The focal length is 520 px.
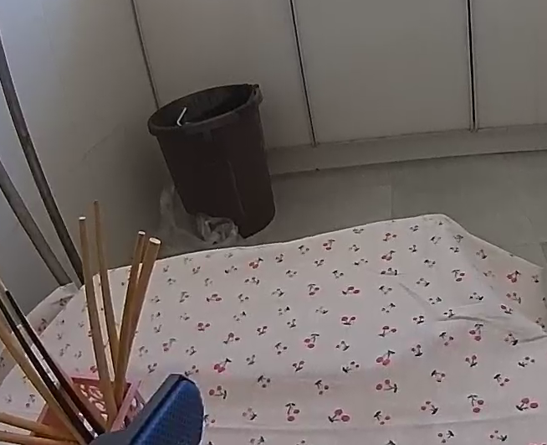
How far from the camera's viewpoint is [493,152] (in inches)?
48.20

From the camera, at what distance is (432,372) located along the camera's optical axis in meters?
0.402

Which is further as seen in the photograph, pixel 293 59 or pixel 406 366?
pixel 293 59

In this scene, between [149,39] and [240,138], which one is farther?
[149,39]

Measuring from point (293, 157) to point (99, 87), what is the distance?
0.534m

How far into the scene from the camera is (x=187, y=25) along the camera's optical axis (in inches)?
46.98

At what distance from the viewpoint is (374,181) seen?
4.124 feet

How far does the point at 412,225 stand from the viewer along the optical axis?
0.583 meters

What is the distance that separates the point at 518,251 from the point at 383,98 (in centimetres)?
50.7

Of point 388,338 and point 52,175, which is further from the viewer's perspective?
point 52,175

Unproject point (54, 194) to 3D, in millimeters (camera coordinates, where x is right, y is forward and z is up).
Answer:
(-420, 917, 54)

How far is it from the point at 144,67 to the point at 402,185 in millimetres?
721

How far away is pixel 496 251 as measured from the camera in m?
0.541

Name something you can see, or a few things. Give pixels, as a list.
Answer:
- holder [106, 412]

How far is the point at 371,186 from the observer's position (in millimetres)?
1235

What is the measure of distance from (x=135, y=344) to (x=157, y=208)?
0.773m

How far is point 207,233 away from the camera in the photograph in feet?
3.560

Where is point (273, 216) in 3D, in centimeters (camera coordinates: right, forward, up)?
(0.1, 122.3, 1.4)
